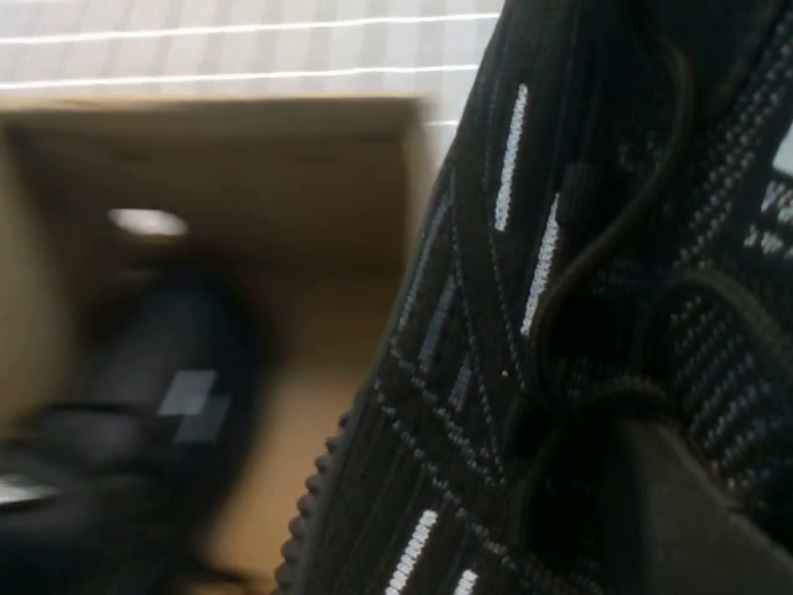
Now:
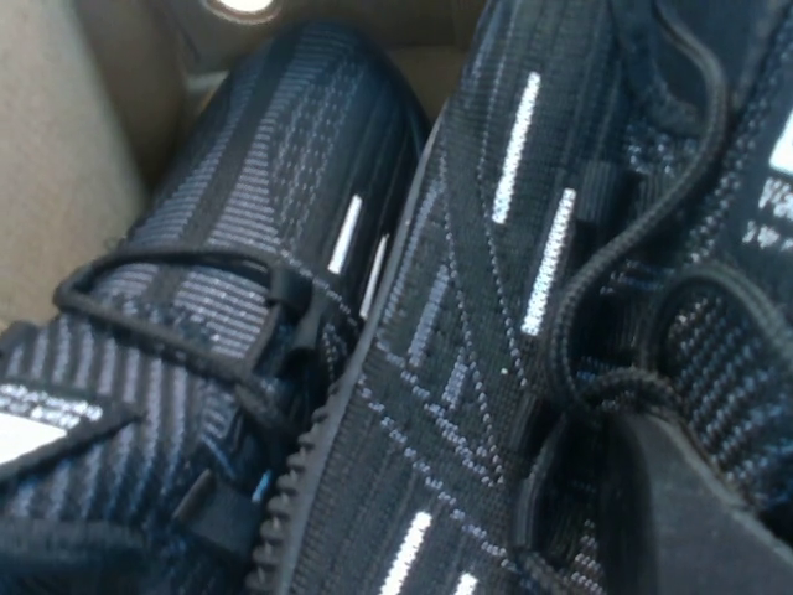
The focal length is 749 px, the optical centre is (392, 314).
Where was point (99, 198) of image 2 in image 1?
[76, 357]
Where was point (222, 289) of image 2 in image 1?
[128, 424]
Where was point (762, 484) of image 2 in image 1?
on the gripper
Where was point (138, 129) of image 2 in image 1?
[107, 312]
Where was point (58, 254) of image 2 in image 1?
[47, 393]
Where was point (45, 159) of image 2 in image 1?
[45, 338]
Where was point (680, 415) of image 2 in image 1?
on the gripper
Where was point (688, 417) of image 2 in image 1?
on the gripper
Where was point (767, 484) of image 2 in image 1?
on the gripper
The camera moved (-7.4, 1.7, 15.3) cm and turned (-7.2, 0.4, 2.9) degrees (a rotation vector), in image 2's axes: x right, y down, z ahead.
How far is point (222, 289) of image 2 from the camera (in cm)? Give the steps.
In image 1: (128, 424)
Lens distortion: small
Corrected for the turn = (128, 424) rotated by (7.2, -0.4, -2.9) degrees = (129, 342)
Shift in x = 129 − 222 = -93 px
Pixels from centre = 129 − 392 = -263 px
Depth = (focal length × move right − pixels from centre × move ahead) ÷ shift = (749 × (-7.4) − (-263) × 15.3) ÷ (-93) = (-5542.6 − (-4023.9)) ÷ (-93) = -1518.7 ÷ (-93) = 16.3 cm
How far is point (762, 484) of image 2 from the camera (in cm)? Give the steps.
In image 1: it moves with the camera, so can't triangulate
Depth ≈ 9.2 cm
